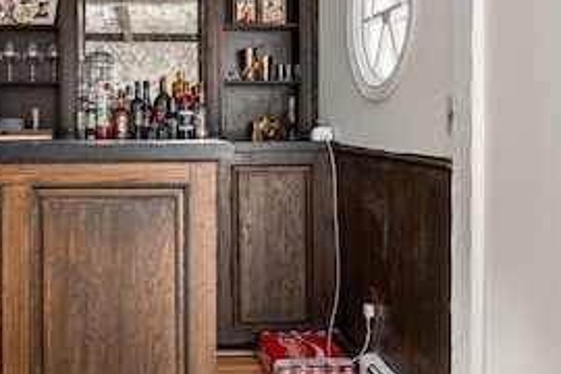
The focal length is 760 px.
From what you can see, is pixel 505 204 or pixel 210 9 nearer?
pixel 505 204

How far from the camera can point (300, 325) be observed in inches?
165

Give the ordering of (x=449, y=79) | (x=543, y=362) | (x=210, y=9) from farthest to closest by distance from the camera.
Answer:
(x=210, y=9), (x=449, y=79), (x=543, y=362)

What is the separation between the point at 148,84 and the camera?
4.30 m

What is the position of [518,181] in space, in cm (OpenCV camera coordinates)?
(61, -2, 215)

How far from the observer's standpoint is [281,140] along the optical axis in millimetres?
4399

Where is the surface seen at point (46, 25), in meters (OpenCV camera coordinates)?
(-1.32, -0.91, 4.12)

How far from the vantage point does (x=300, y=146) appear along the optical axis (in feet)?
13.5

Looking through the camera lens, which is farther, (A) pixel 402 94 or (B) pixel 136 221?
(A) pixel 402 94

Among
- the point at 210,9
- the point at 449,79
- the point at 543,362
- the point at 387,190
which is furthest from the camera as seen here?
the point at 210,9

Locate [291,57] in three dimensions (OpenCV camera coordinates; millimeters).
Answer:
(58, -761, 4492)

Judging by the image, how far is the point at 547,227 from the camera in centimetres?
201

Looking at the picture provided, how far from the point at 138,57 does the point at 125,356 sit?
8.11 ft

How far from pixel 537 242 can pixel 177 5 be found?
2.83 meters

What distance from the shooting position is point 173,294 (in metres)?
2.24

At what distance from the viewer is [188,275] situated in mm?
2249

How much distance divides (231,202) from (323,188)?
490 millimetres

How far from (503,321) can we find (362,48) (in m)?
1.76

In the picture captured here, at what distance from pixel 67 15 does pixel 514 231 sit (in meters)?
2.84

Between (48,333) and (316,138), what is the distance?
7.19 feet

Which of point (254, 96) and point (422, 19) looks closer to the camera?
point (422, 19)

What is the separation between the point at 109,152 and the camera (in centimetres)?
215

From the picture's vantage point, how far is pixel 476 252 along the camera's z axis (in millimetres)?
2352
